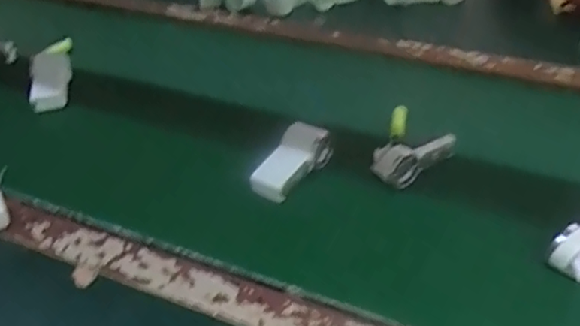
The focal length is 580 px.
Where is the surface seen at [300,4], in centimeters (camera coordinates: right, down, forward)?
(1.6, -24.5, 90.4)

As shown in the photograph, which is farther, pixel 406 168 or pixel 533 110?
pixel 533 110

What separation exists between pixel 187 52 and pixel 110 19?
0.488ft

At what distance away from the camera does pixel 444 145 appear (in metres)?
0.61

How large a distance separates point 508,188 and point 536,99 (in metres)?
0.13

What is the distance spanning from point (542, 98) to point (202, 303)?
19.80 inches

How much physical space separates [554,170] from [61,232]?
0.60 m

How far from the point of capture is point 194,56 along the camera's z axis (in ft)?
3.58

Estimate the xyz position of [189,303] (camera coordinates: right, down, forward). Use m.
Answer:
(-0.085, 0.119, 0.493)

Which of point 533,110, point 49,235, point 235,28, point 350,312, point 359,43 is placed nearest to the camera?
point 350,312

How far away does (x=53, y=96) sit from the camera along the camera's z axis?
74.2 centimetres

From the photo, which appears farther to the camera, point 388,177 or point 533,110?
point 533,110

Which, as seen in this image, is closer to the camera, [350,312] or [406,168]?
[350,312]

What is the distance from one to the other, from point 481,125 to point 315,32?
0.27 metres

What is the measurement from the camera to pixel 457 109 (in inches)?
30.27

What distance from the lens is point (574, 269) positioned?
486 mm

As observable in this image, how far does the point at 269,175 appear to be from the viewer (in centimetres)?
59.1

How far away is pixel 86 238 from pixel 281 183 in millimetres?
195

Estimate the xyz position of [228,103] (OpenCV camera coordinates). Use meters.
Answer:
(-0.123, -0.119, 1.159)

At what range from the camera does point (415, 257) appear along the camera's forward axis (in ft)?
3.02

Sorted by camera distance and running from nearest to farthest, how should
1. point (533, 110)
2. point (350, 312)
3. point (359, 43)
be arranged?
point (350, 312), point (533, 110), point (359, 43)

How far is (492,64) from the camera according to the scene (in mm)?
747

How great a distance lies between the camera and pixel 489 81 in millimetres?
753
